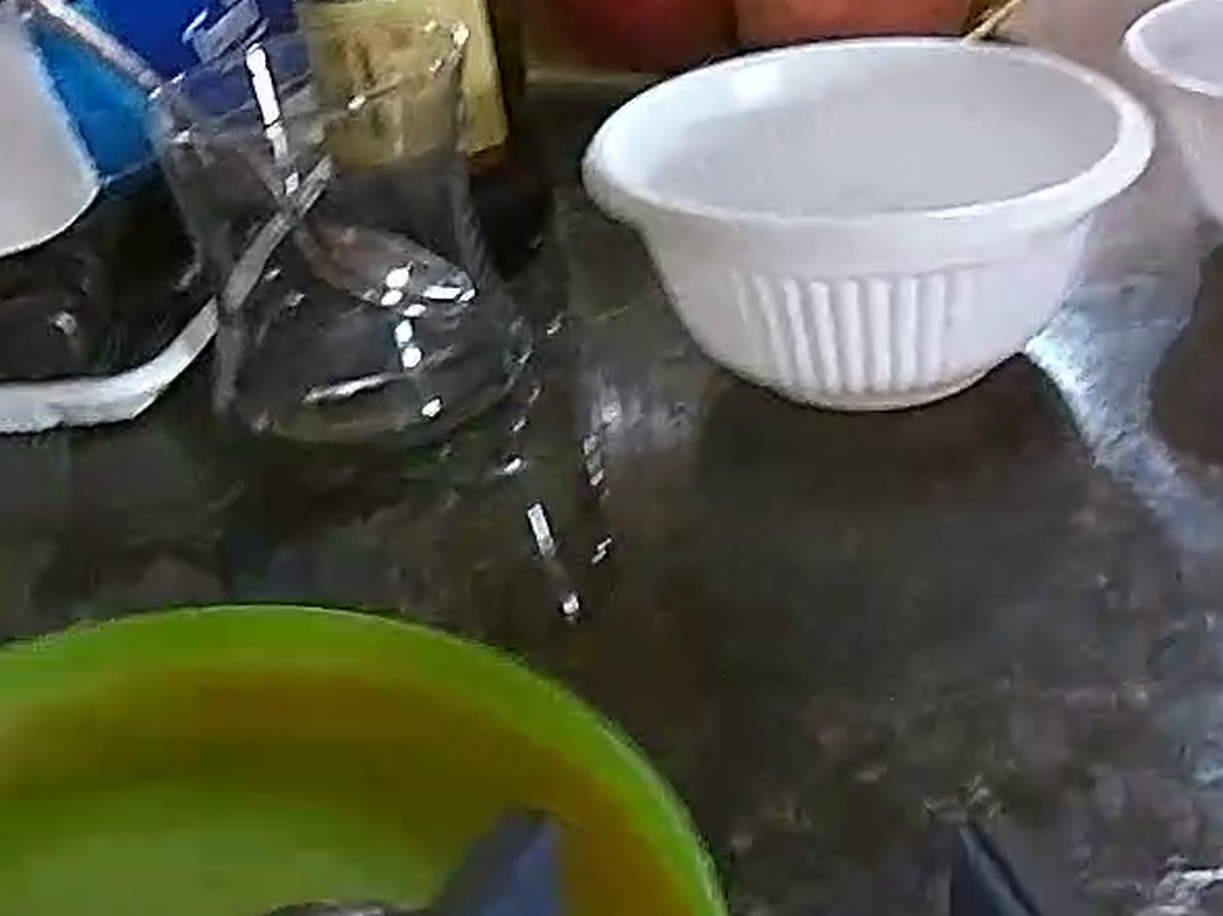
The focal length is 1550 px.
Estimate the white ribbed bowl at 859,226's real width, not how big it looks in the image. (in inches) 3.7 in
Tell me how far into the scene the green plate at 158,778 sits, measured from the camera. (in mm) 249 mm
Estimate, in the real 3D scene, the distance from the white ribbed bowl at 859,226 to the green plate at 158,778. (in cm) 16.6 cm
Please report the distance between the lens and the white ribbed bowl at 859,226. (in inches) 11.7 in
